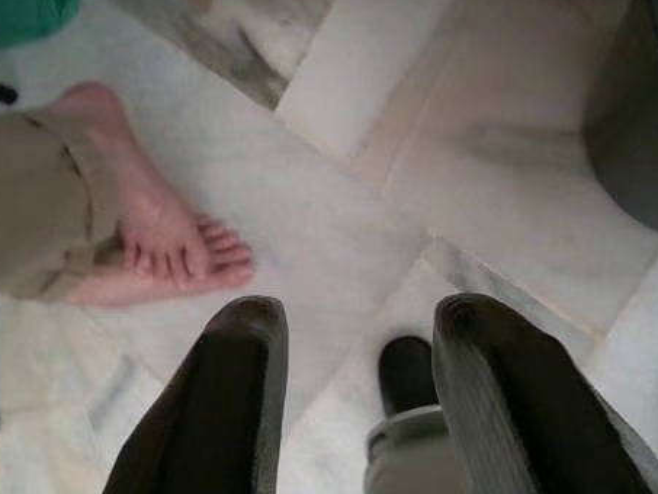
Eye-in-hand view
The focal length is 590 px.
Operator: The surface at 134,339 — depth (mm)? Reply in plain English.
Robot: Maybe 704 mm.
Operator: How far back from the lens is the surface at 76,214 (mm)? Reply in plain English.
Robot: Depth: 466 mm.
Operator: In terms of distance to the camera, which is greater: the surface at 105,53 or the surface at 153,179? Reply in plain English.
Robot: The surface at 105,53 is farther.
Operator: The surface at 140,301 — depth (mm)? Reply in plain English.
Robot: About 678 mm.
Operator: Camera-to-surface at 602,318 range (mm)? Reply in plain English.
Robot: About 611 mm.
